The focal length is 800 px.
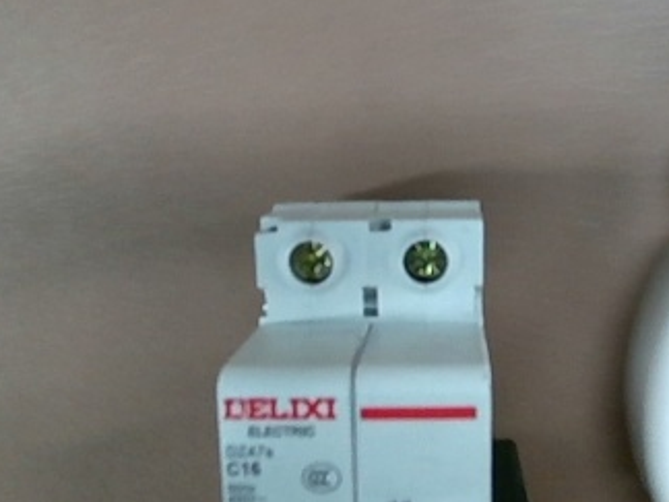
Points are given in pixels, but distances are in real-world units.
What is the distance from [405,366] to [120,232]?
0.09 metres

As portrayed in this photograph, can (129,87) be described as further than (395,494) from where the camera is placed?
Yes

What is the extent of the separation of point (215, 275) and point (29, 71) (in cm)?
5.9

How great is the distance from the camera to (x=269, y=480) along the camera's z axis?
0.378 ft

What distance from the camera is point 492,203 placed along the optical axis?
167mm

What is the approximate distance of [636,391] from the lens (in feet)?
0.54

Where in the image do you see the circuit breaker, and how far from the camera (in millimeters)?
(362, 377), 112 millimeters

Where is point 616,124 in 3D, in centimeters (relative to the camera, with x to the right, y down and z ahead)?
(5.9, -2.6, 15.9)

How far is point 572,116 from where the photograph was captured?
16.1 cm

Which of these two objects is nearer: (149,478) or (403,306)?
(403,306)

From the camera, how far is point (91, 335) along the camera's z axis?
18.9cm

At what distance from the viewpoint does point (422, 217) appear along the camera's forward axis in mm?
129

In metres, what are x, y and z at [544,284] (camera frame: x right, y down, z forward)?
(0.045, 0.007, 0.169)

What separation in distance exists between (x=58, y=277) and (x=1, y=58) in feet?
0.16

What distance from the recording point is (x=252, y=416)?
11.4 cm

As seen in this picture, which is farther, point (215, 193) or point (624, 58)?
point (215, 193)

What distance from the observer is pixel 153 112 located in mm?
176

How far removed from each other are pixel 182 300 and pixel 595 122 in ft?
0.32
